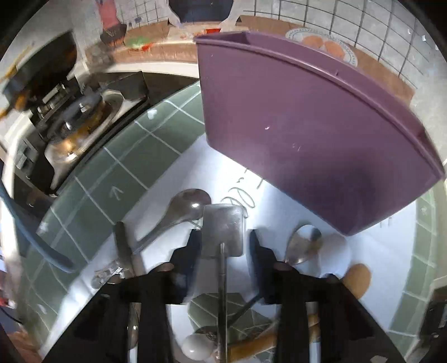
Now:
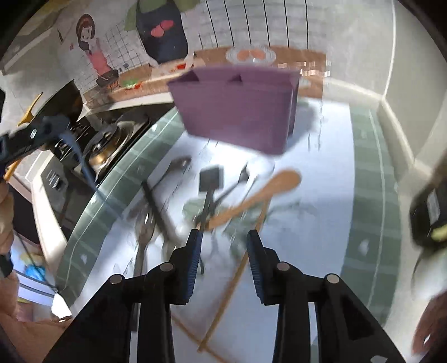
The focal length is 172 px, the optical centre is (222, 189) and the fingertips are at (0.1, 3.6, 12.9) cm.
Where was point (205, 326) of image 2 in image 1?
out of view
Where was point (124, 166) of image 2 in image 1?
[93, 177]
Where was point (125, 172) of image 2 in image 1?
[91, 191]
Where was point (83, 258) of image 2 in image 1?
[42, 308]
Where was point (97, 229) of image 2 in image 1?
[51, 280]
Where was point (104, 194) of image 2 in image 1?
[59, 221]
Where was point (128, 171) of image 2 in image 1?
[97, 191]
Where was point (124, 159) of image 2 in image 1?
[96, 160]
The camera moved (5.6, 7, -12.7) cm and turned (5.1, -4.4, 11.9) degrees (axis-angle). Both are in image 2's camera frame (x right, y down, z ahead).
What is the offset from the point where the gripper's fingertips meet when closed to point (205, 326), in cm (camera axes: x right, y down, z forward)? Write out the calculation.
Same point in image 1: out of view, so can't triangulate
Estimated depth ≈ 13.5 cm
Right of the camera ≈ -1.7 cm
Down from the camera ≈ 14.1 cm
Offset = (right, down, depth) - fingertips = (-1.7, 14.1, 13.5) - (0.1, 3.6, 12.9) = (-1.8, 10.5, 0.6) cm
Is that point where the fingertips would close? no
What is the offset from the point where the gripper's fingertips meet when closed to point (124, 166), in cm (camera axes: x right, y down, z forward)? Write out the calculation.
Same point in image 1: (93, 177)
Lens distortion: too large to triangulate
Estimated depth ≈ 27.5 cm
Right of the camera ≈ -17.8 cm
Down from the camera ≈ -4.3 cm
Offset = (right, down, depth) - fingertips = (-17.8, -4.3, 27.5) - (0.1, 3.6, 12.9) = (-17.9, -7.9, 14.6) cm
Is that point where the fingertips would close? no
